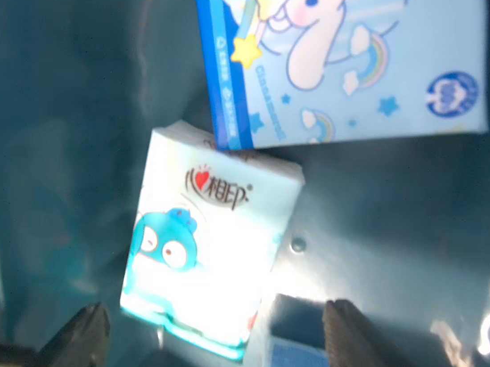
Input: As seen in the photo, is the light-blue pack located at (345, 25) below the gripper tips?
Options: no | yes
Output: no
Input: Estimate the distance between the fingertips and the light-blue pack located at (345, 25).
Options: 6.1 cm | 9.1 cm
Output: 9.1 cm
